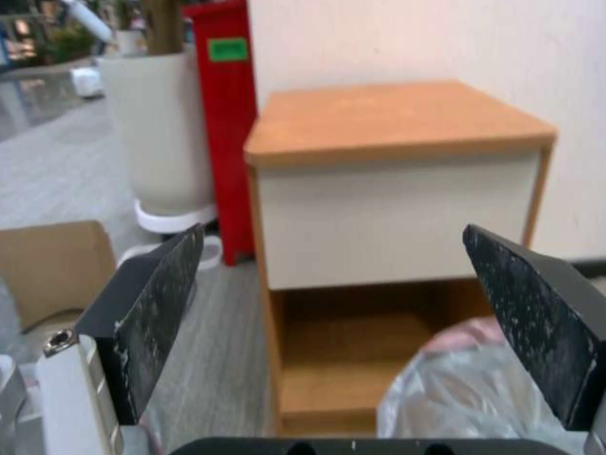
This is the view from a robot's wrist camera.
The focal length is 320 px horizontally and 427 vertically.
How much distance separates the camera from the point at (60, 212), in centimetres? It's 138.9cm away.
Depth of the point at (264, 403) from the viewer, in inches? Looks like 26.2in.
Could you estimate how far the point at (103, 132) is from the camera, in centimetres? About 236.1cm from the camera.
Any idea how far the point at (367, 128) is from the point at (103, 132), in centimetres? ~253.6cm
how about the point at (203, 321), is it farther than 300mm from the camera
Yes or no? Yes
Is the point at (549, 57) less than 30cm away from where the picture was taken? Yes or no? No
